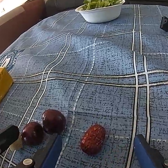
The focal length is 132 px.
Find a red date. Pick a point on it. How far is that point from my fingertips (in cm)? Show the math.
Where the fingertips would meet: at (97, 137), depth ~ 12.9 cm
Red date: at (93, 142), depth ~ 11.9 cm
Ahead = object depth - fingertip depth = 11.9 - 12.9 = -1.0 cm
Right of the fingertips ~ -0.4 cm
Down from the fingertips ~ 0.1 cm
Distance = sqrt(ahead**2 + right**2 + down**2) = sqrt((-1.0)**2 + (-0.4)**2 + 0.1**2) = 1.1 cm
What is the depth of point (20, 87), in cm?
22.4
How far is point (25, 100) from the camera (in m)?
0.195
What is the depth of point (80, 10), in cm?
30.3
